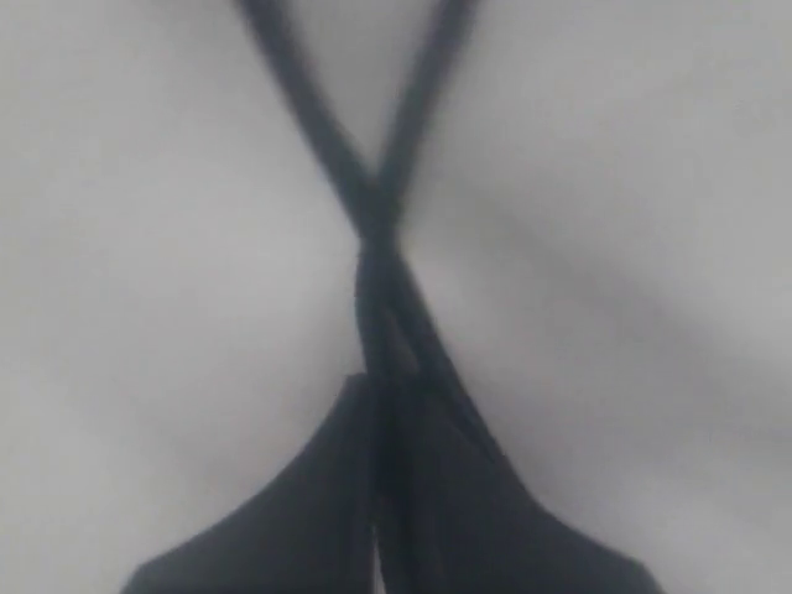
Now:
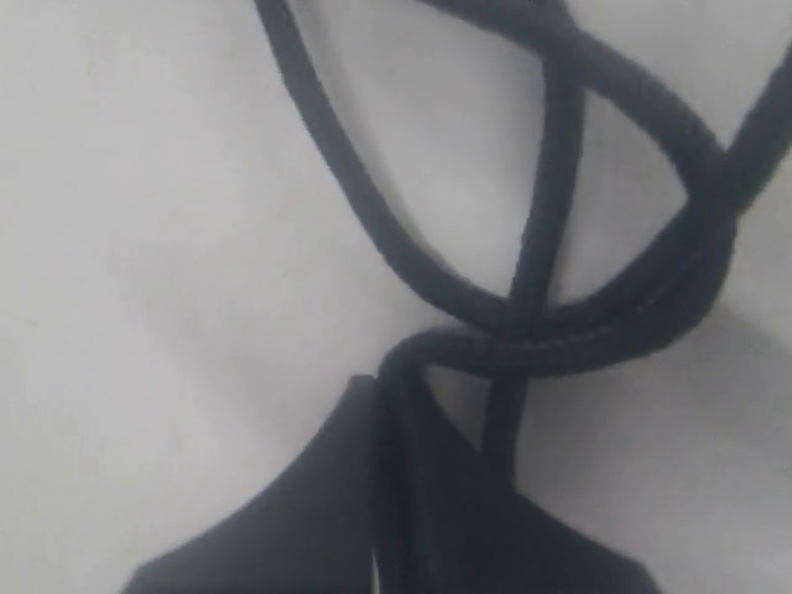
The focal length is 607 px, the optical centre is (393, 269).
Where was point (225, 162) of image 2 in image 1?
out of view
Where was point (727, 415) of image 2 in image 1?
hidden
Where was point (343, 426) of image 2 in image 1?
on the gripper
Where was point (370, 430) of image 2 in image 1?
on the gripper
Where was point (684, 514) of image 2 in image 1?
hidden
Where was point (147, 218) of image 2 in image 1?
out of view
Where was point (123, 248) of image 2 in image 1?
out of view
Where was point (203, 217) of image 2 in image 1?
out of view
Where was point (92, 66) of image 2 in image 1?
out of view
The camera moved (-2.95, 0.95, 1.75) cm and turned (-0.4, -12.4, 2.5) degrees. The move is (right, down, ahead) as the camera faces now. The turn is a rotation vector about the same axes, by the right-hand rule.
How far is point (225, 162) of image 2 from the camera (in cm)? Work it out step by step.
In image 1: out of view, so can't triangulate
Depth by eye: about 14.0 cm
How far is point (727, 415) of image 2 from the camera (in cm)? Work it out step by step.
In image 1: hidden, so can't triangulate
Depth by eye: about 10.7 cm
